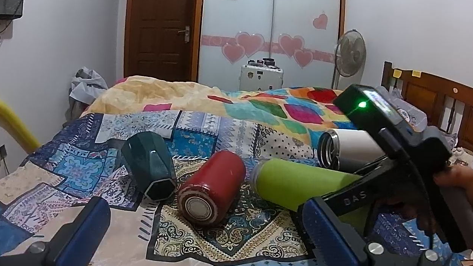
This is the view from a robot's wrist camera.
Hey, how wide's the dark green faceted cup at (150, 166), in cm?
Approx. 6.1cm.
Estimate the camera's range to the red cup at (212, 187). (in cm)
Approx. 24.6cm.
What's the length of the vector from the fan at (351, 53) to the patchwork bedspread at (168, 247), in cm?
Approx. 202.3cm.
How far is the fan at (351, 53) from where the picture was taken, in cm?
Approx. 159.7cm.
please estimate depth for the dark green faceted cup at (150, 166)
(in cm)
Approx. 29.3cm.
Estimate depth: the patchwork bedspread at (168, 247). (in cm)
Approx. 21.9cm.
